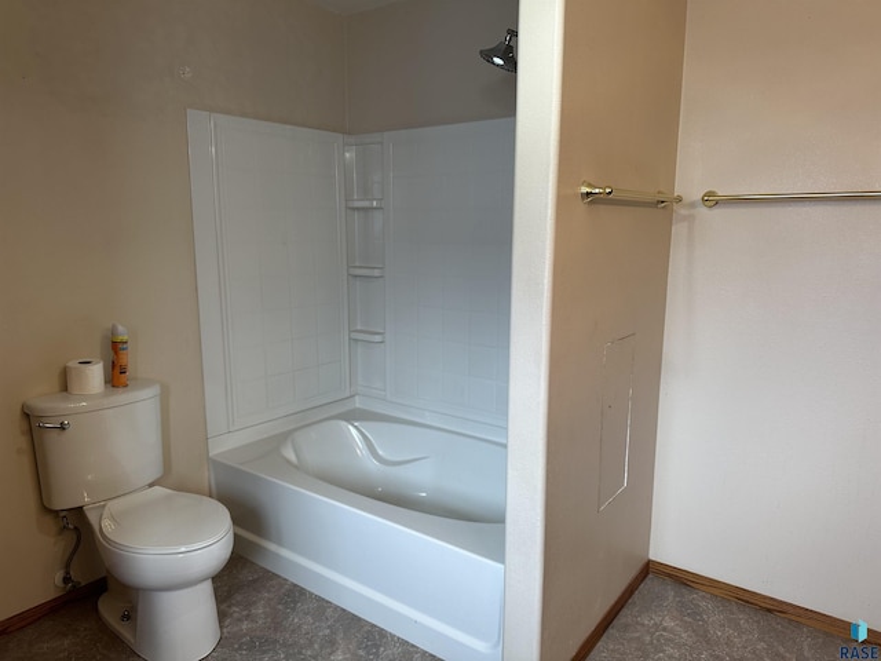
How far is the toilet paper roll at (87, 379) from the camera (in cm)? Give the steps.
Edges: (65, 376), (105, 376)
Real size ≈ 13.5 cm
Apparent size = 105 - 65 = 40 px
Focal length ≈ 610 px
Distance = focal length × real size / apparent size = 610 × 13.5 / 40 = 205.9 cm
